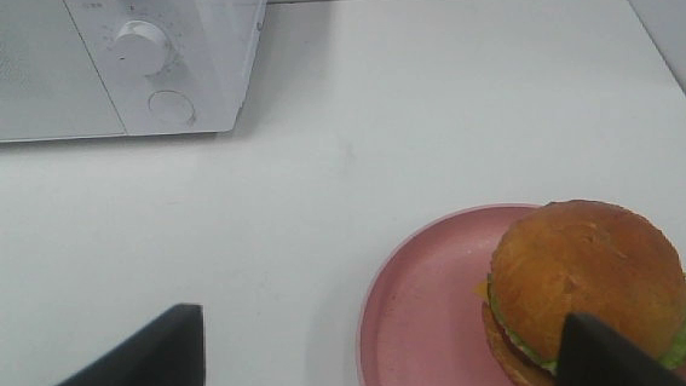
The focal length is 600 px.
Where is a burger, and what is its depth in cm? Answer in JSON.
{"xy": [587, 281], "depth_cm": 30.2}
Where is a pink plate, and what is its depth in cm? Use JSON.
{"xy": [424, 362], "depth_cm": 37.7}
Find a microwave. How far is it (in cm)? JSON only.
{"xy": [134, 23], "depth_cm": 44.6}
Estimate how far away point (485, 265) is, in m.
0.425
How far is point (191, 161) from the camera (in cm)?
52.6
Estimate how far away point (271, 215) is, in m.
0.476
